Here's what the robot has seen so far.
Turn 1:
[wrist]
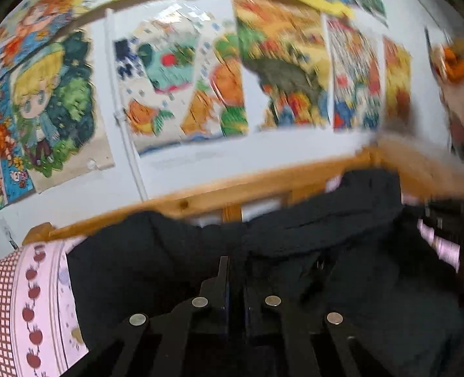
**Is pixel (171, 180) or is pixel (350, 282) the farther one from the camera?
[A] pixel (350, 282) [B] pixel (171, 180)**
B

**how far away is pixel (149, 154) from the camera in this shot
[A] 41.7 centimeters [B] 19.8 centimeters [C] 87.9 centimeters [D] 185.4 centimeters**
A

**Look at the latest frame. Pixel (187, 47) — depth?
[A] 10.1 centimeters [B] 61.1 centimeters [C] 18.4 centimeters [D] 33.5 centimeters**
D

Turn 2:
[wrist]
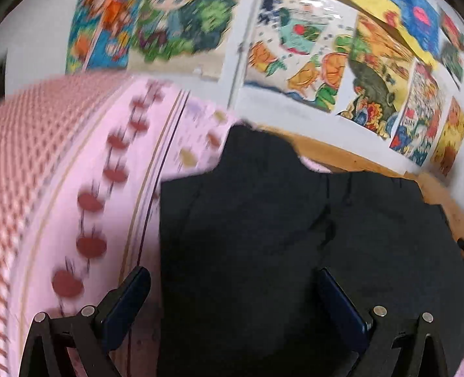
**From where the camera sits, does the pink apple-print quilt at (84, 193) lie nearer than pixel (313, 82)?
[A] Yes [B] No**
A

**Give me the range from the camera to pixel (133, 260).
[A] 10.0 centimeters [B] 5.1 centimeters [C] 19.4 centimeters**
A

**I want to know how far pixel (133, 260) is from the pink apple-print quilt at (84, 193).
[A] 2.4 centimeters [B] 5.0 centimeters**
B

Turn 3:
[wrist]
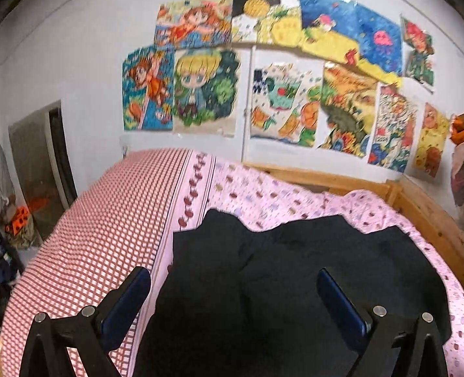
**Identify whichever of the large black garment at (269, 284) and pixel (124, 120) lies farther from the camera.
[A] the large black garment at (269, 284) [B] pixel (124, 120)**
B

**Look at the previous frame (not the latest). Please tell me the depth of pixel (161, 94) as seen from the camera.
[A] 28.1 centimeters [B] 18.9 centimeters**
B

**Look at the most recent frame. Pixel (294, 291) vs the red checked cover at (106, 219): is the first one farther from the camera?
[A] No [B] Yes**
A

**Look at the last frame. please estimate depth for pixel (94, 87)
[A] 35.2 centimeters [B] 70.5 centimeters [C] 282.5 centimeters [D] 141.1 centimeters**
B

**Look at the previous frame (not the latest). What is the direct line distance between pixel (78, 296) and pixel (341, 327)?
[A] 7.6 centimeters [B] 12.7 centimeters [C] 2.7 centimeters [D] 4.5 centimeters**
B

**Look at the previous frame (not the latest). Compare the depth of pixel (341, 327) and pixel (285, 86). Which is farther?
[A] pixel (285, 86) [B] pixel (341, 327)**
A

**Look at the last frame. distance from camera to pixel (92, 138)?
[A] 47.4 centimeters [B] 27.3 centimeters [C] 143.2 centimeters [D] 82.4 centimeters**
D

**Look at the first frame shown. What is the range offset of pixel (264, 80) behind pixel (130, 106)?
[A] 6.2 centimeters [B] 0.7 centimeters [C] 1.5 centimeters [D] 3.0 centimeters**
A

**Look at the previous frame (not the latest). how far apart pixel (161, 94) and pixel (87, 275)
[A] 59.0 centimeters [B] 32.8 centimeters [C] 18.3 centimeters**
C

